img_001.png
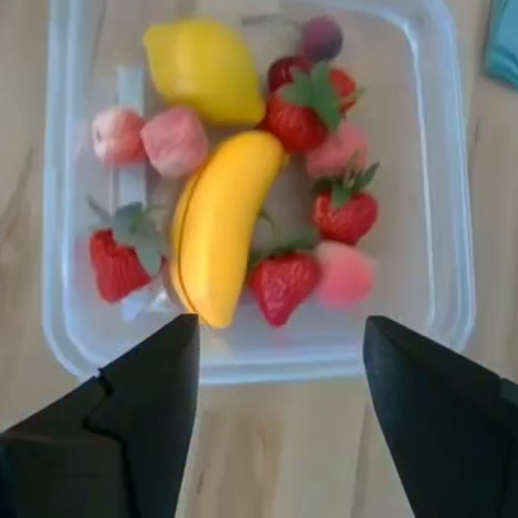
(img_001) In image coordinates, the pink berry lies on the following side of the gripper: left.
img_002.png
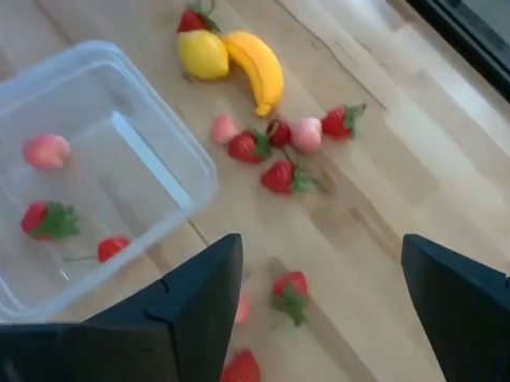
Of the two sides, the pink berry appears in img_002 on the left.
